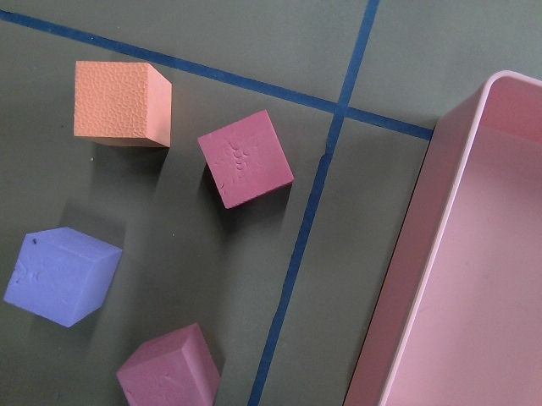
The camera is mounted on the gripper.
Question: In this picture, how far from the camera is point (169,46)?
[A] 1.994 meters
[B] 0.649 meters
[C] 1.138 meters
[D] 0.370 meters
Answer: [D]

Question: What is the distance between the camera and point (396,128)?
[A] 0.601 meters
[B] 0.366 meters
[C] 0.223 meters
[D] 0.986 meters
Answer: [B]

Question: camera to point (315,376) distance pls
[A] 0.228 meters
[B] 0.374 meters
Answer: [B]

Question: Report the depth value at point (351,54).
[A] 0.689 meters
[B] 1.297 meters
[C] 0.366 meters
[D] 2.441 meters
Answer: [C]

